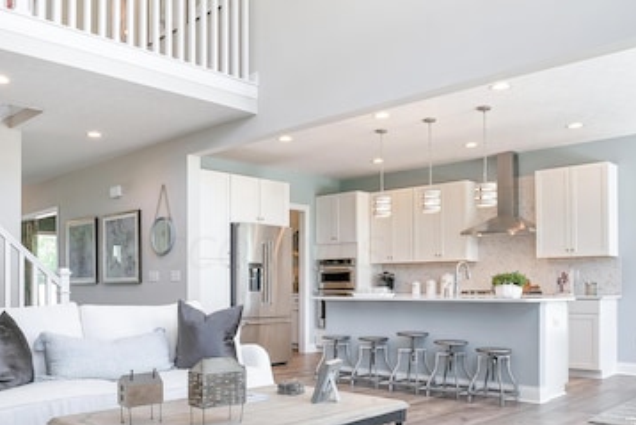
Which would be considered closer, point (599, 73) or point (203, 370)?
point (203, 370)

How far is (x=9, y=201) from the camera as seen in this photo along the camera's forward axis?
6125 millimetres

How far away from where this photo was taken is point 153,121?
6.02m

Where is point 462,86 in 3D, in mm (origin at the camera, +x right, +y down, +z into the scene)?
(1006, -877, 4511)

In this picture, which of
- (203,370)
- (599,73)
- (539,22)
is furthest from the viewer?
(599,73)

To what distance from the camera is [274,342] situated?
24.8ft

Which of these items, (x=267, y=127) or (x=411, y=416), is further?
(x=267, y=127)

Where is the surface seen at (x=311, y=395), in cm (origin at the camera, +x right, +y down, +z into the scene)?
(-3, 83, 276)

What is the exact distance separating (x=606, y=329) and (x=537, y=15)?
172 inches

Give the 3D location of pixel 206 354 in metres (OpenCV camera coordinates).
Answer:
(-0.69, 0.88, 3.75)

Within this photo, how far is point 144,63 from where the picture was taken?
4.98 m

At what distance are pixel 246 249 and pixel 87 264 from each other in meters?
2.34

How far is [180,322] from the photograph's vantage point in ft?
12.8

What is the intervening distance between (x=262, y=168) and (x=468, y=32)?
15.8ft

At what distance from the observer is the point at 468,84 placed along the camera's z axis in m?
4.49

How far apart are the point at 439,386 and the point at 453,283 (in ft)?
4.61

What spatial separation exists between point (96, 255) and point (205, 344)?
4.69 meters

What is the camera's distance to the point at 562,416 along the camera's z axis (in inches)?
186

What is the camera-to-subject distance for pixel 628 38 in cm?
374

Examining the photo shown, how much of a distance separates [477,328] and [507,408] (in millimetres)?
883

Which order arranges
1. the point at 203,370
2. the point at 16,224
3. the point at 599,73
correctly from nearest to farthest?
the point at 203,370, the point at 599,73, the point at 16,224

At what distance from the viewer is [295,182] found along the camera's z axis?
9.33m

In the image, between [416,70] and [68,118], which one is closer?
[416,70]
